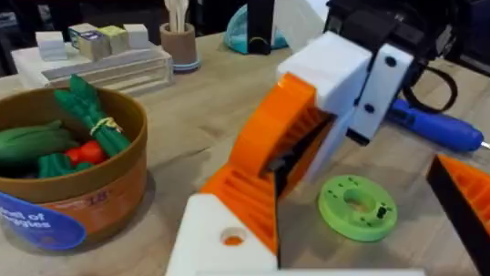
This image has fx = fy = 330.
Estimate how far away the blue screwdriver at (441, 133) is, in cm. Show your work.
Physical span ≈ 4.3 cm
Endpoints: (437, 143), (448, 117)
Span in the image = √((448 - 437)² + (143 - 117)²) = 28 px
Depth = focal length · physical span / span in the image = 330 · 4.3 / 28 = 50.7 cm
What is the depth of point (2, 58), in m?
1.190
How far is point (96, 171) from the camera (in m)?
0.250
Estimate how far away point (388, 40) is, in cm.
19.0
